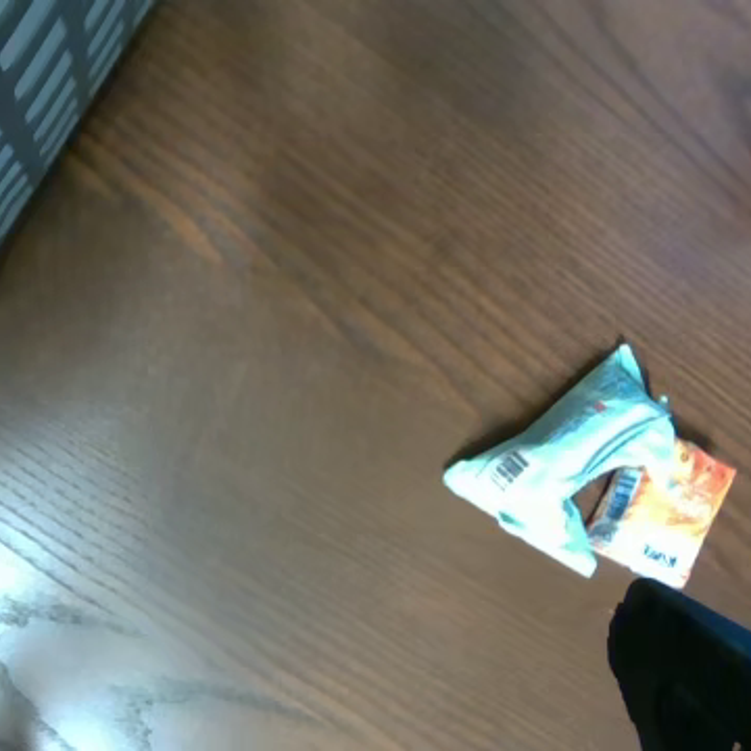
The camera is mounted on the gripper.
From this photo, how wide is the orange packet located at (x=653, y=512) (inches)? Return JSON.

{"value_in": 2.2}

